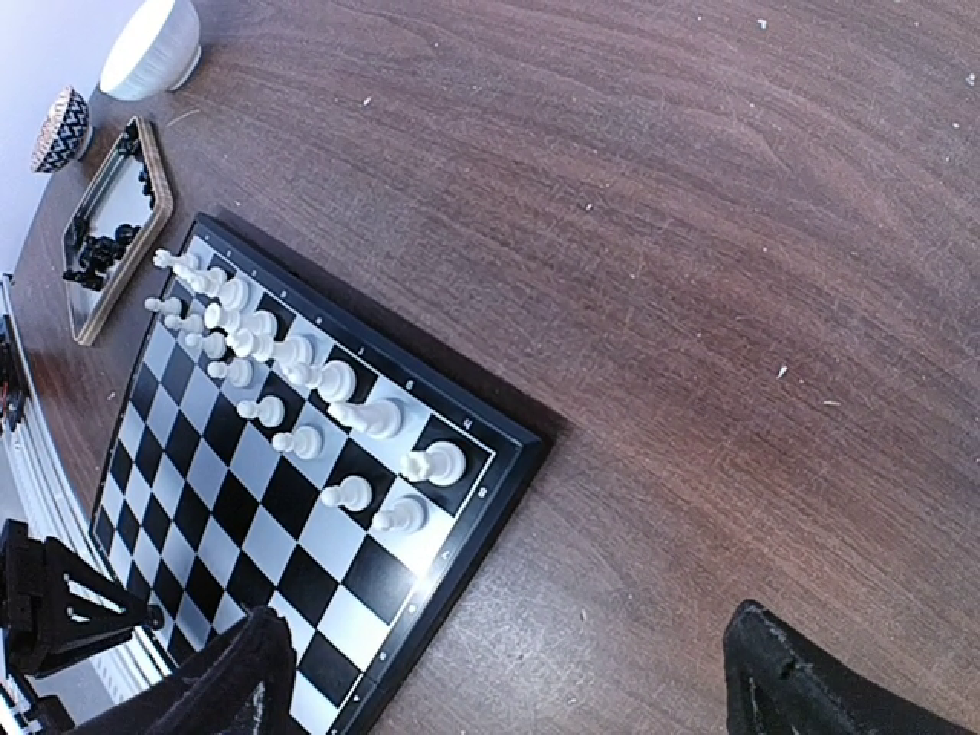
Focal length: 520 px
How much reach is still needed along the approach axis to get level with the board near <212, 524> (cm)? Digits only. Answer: 14
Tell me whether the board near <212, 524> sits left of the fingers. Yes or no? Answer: yes
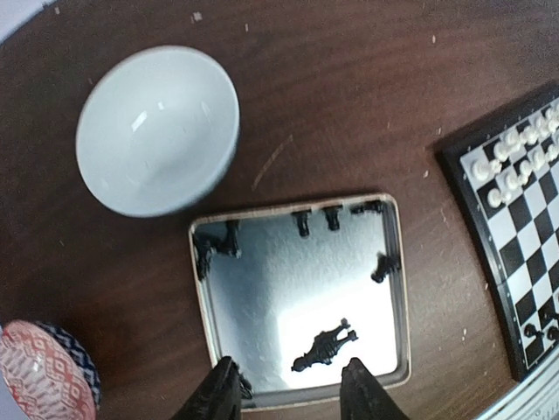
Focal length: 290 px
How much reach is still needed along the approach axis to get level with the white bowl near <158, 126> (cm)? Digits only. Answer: 16
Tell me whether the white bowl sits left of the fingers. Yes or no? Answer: yes
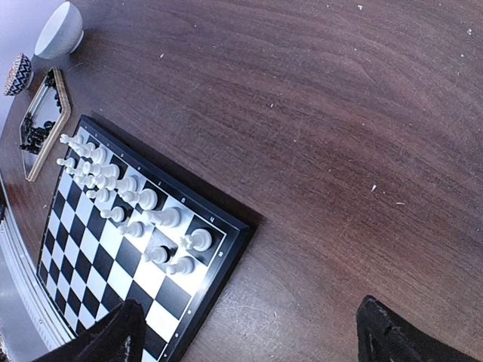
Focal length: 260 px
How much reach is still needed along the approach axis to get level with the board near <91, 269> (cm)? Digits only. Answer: 12
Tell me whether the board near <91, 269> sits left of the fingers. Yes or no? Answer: yes
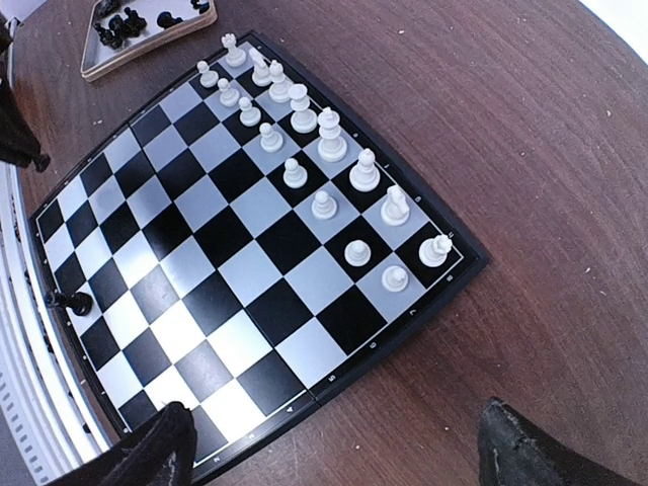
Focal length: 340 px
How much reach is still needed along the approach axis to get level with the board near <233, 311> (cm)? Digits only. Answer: 11
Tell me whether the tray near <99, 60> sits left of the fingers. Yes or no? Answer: yes
